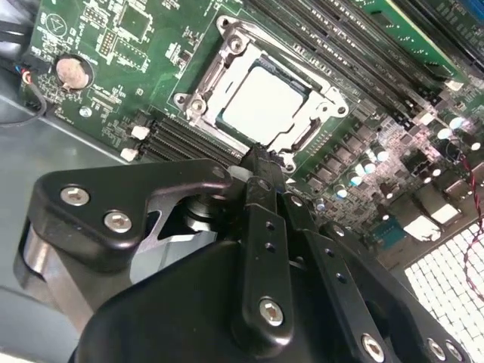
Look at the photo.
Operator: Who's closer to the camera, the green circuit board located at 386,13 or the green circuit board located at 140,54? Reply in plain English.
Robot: The green circuit board located at 386,13.
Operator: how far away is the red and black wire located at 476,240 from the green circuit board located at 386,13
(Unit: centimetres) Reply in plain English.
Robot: That's roughly 15.8 cm.
